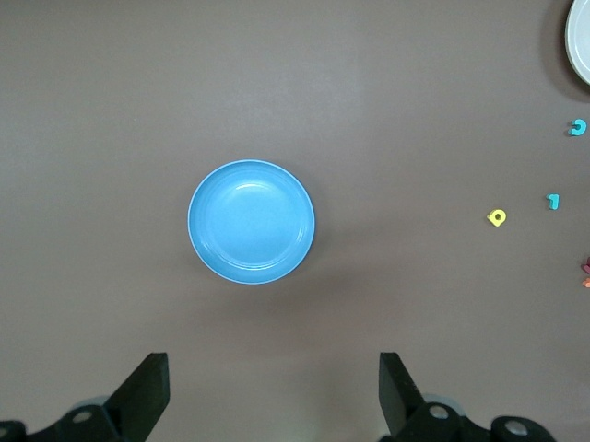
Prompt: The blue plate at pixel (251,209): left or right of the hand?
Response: left

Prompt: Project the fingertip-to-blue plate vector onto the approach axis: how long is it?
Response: 41.6 cm

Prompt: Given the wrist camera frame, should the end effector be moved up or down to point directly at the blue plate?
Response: up

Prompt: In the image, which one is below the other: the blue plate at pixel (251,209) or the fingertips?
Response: the fingertips

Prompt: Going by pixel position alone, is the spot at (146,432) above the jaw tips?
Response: no

